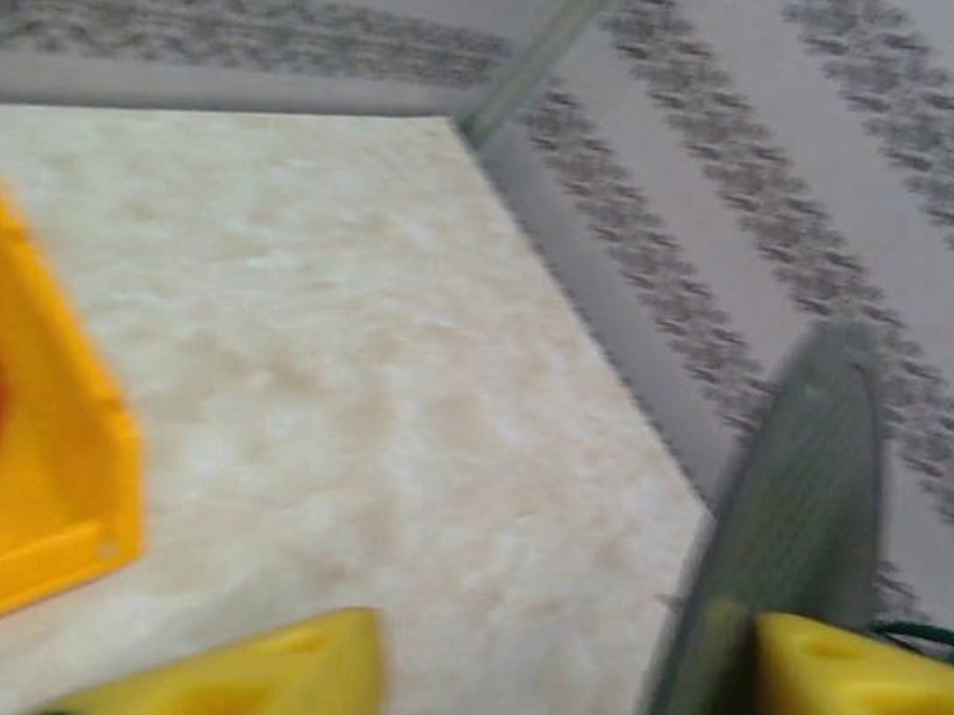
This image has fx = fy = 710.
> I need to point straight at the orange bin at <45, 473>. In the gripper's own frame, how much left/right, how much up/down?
246mm to the left / 112mm down
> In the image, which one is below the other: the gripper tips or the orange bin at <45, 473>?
the gripper tips
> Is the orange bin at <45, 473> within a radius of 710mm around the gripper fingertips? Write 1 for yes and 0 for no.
1
